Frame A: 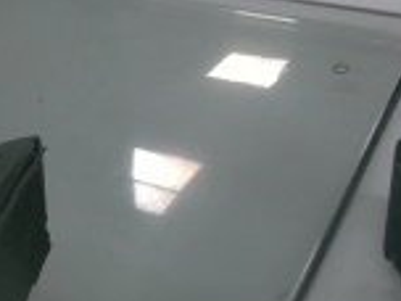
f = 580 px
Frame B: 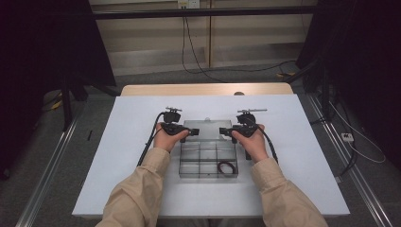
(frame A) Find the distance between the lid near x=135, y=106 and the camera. approximately 14.9 centimeters
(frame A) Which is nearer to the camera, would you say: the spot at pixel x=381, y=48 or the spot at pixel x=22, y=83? the spot at pixel x=381, y=48
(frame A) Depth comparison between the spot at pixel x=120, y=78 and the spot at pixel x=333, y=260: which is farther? the spot at pixel x=120, y=78
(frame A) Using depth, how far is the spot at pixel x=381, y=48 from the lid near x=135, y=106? approximately 6.1 centimeters
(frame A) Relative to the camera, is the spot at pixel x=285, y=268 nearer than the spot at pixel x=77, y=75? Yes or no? yes
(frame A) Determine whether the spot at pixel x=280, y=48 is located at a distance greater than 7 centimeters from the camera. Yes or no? yes
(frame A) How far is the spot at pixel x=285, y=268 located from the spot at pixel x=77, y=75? approximately 8.1 centimeters
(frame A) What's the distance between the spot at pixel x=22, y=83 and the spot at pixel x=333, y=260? approximately 10.2 centimeters
